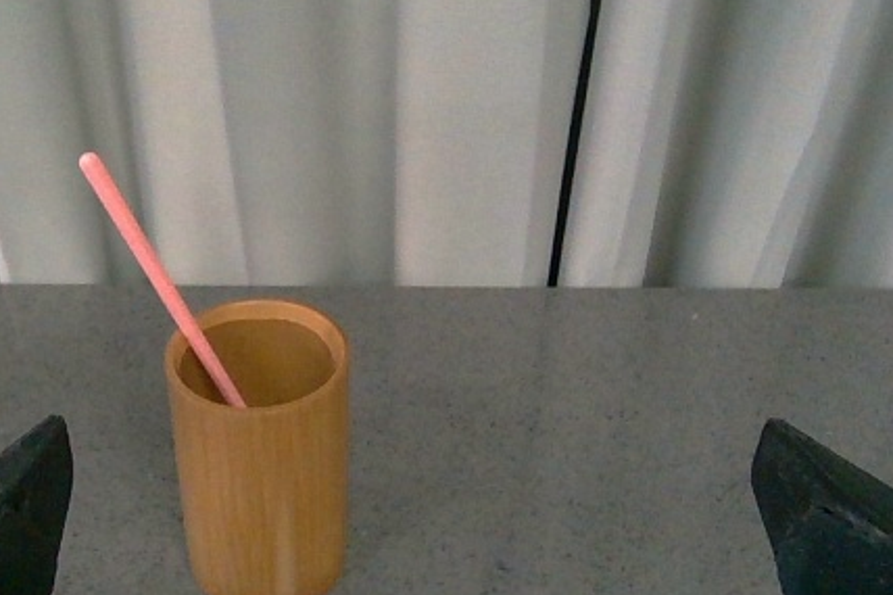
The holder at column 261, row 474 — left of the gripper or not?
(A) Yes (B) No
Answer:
A
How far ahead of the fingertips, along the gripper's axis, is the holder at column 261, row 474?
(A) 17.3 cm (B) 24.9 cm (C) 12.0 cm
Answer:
A
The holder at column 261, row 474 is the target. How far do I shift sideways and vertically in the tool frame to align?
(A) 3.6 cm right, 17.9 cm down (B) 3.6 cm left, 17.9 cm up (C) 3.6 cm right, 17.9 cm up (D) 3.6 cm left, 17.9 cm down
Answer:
D
